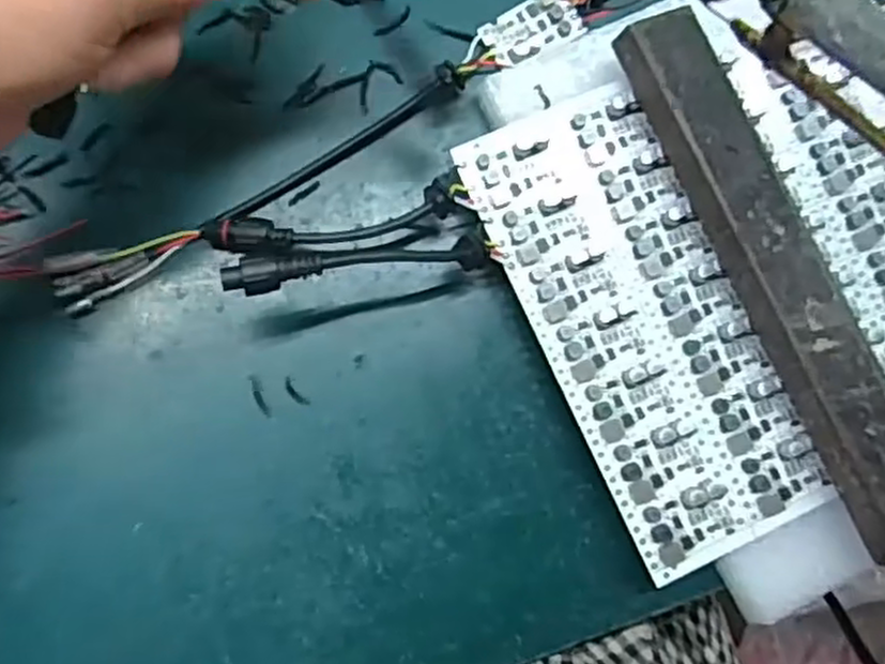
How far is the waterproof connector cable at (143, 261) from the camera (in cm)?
30.5
